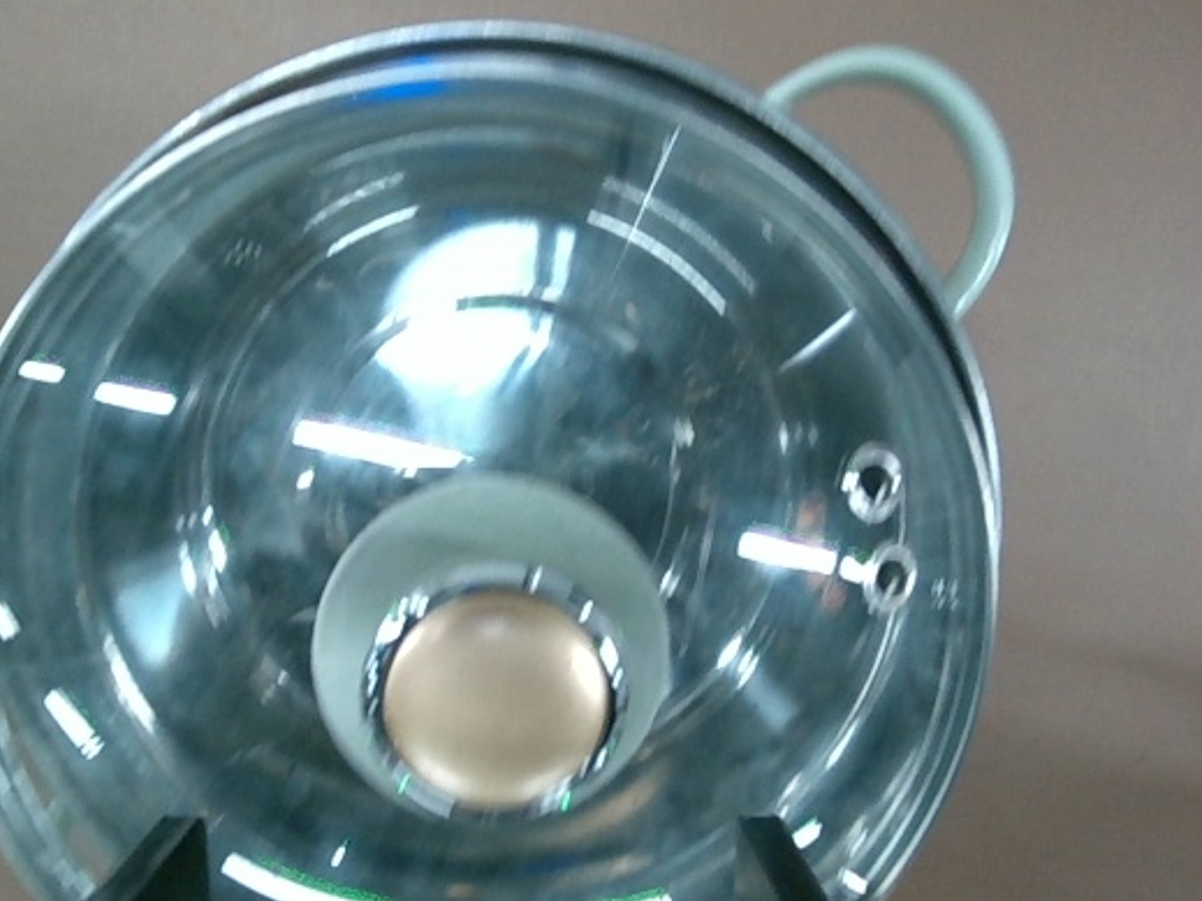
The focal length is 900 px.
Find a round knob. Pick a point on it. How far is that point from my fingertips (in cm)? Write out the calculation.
Where the fingertips would meet: at (474, 835), depth ≈ 16.4 cm
Round knob: at (492, 698), depth ≈ 15.2 cm
Ahead = object depth - fingertip depth = 15.2 - 16.4 = -1.2 cm
Right of the fingertips ≈ 0.4 cm
Down from the fingertips ≈ -2.8 cm
Distance = √(ahead² + right² + down²) = √((-1.2)² + 0.4² + (-2.8)²) = 3.1 cm
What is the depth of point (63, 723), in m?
0.22
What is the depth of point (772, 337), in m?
0.23
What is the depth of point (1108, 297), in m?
0.34
